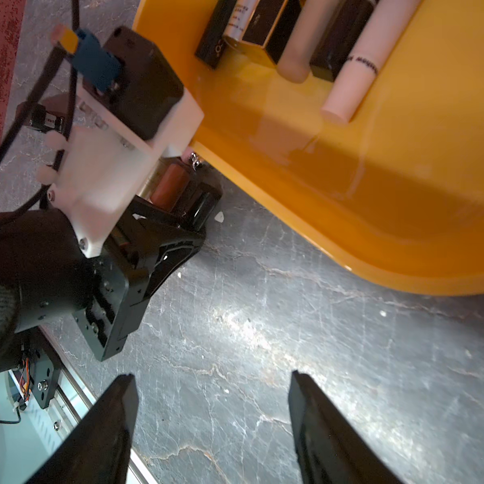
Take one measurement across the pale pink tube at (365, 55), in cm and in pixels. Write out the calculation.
Real size: about 1.8 cm
Edges: (352, 48), (382, 65)
Apparent size = sqrt((382 - 352)^2 + (65 - 48)^2) = 34 px
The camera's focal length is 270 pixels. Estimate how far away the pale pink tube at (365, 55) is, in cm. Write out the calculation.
Depth = focal length * real size / apparent size = 270 * 1.8 / 34 = 14.3 cm
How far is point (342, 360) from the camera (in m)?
0.169
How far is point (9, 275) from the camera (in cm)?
11.8
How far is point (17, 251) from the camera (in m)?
0.122
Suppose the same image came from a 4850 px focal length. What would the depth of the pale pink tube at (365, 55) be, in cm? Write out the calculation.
Depth = focal length * real size / apparent size = 4850 * 1.8 / 34 = 256.8 cm
